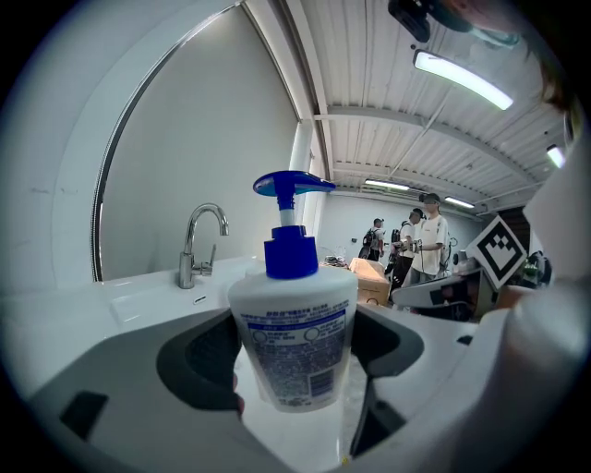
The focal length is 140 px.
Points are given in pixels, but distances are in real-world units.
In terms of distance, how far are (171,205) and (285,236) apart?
1.963 ft

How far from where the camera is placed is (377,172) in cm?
293.7

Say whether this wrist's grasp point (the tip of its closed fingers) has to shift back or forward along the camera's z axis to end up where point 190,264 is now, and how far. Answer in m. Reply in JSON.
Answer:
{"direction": "forward", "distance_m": 0.247}

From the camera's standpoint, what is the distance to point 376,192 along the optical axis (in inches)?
156.00

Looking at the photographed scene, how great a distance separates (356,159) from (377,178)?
0.88 m

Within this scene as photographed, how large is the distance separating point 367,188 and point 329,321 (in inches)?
189.71

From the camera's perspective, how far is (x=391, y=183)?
2.98m

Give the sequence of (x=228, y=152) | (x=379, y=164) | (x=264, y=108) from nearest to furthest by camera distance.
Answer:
(x=228, y=152)
(x=264, y=108)
(x=379, y=164)

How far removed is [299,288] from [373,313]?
5.5 cm

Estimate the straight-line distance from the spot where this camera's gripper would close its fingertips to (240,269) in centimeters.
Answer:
63.0

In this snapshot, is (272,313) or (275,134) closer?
(272,313)

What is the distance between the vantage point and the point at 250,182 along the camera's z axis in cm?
91.8

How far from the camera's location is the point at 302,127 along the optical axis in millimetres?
1602

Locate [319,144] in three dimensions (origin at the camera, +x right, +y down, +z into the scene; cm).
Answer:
(44.4, -166.4, 222.0)

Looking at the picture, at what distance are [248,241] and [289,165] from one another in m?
1.09

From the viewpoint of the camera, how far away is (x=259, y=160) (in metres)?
0.97

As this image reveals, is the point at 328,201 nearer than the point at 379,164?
No

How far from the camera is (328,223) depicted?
14.700ft

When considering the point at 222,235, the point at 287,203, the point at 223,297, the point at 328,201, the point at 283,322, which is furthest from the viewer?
the point at 328,201

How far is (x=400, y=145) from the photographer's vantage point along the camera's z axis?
1.97 metres

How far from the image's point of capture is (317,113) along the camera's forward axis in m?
1.61

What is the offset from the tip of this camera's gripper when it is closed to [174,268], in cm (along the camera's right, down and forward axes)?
(-51.3, 7.9, 36.1)

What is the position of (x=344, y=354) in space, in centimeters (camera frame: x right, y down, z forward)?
(3.8, 9.0, 8.5)

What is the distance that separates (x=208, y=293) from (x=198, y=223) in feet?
1.14

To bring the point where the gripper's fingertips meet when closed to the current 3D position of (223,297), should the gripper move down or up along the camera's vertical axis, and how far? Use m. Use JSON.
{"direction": "down", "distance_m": 0.161}

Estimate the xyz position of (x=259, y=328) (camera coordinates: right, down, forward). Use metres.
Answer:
(-0.022, 0.056, 0.075)

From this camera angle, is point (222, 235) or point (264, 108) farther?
point (264, 108)
